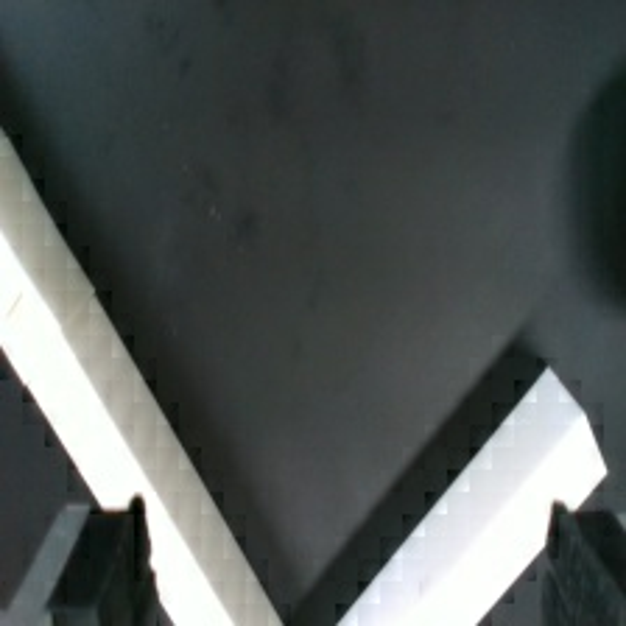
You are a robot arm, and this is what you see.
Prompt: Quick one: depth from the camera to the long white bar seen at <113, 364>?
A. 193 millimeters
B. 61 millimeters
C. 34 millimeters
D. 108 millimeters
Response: A. 193 millimeters

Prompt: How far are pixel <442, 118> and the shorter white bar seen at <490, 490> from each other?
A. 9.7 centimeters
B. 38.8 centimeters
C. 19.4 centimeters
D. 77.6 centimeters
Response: A. 9.7 centimeters

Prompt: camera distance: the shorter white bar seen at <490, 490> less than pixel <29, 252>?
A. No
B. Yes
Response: A. No

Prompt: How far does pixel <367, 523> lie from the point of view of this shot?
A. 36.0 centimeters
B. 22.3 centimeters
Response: B. 22.3 centimeters

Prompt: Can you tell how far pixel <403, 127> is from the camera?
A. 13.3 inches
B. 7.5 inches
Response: B. 7.5 inches

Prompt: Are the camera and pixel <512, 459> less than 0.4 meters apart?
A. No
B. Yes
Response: B. Yes

